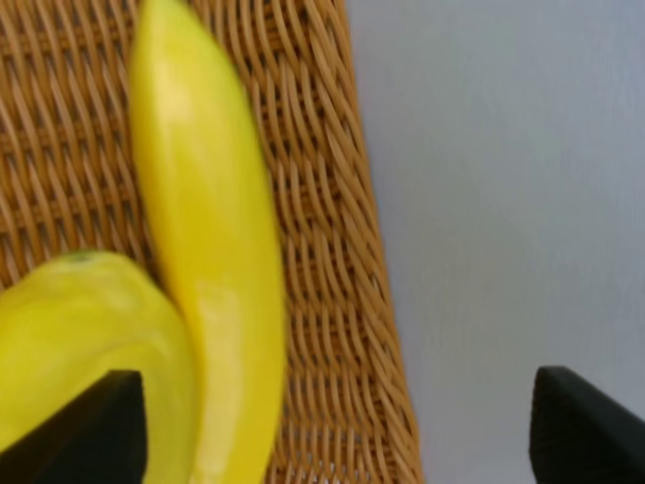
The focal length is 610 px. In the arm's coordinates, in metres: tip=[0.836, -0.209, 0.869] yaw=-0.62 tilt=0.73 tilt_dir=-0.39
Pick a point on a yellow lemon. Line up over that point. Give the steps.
Yellow lemon: at (82, 344)
Spot straight below the gripper: (194, 322)
Offset right in the picture ~ -0.031 m
Offset up in the picture ~ 0.004 m
Picture right, in the arm's axes = (cos(yaw), sin(yaw)) = (cos(-0.62), sin(-0.62)) = (0.814, -0.581)
Picture up, in the arm's axes = (-sin(yaw), cos(yaw)) = (0.581, 0.814)
Move = offset right * picture right + offset up * picture up = -0.031 * (0.814, -0.581) + 0.004 * (0.581, 0.814) = (-0.023, 0.021) m
Goal = tip + move = (0.836, -0.209) + (-0.023, 0.021) = (0.813, -0.188) m
Distance to move = sqrt((-0.023)**2 + 0.021**2) = 0.031 m
Lined up already (within 0.02 m)? 0.031 >= 0.02, so no
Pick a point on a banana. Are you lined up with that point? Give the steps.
Banana: at (213, 251)
Spot straight below the gripper: (194, 322)
Offset right in the picture ~ 0.007 m
Offset up in the picture ~ 0.018 m
Picture right, in the arm's axes = (cos(yaw), sin(yaw)) = (cos(-0.62), sin(-0.62)) = (0.814, -0.581)
Picture up, in the arm's axes = (-sin(yaw), cos(yaw)) = (0.581, 0.814)
Move = offset right * picture right + offset up * picture up = 0.007 * (0.814, -0.581) + 0.018 * (0.581, 0.814) = (0.016, 0.011) m
Goal = tip + move = (0.836, -0.209) + (0.016, 0.011) = (0.852, -0.198) m
Distance to move = sqrt(0.016**2 + 0.011**2) = 0.019 m
Lined up (within 0.02 m)? 0.019 < 0.02, so yes
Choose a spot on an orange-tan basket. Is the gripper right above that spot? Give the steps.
Orange-tan basket: at (323, 201)
Spot straight below the gripper: (194, 322)
Offset right in the picture ~ 0.044 m
Offset up in the picture ~ 0.028 m
Picture right, in the arm's axes = (cos(yaw), sin(yaw)) = (cos(-0.62), sin(-0.62)) = (0.814, -0.581)
Picture up, in the arm's axes = (-sin(yaw), cos(yaw)) = (0.581, 0.814)
Move = offset right * picture right + offset up * picture up = 0.044 * (0.814, -0.581) + 0.028 * (0.581, 0.814) = (0.052, -0.003) m
Goal = tip + move = (0.836, -0.209) + (0.052, -0.003) = (0.888, -0.212) m
Distance to move = sqrt(0.052**2 + (-0.003)**2) = 0.052 m
Lined up (within 0.02 m)? 0.052 >= 0.02, so no
